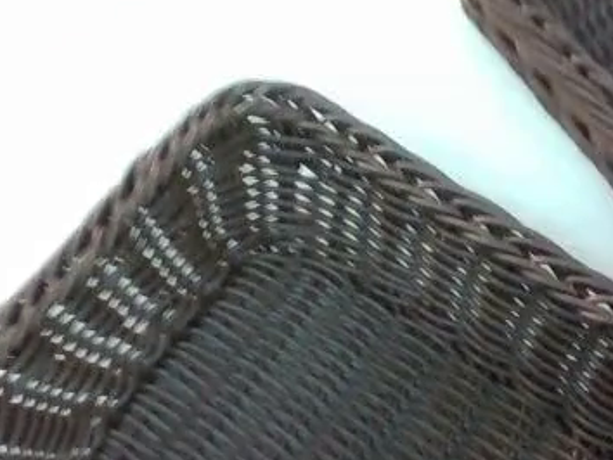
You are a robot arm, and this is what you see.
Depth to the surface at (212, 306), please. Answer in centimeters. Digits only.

40.6

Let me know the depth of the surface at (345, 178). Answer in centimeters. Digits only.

38.9

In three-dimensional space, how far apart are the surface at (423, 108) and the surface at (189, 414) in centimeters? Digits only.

16.8

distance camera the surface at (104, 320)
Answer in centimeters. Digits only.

37.8

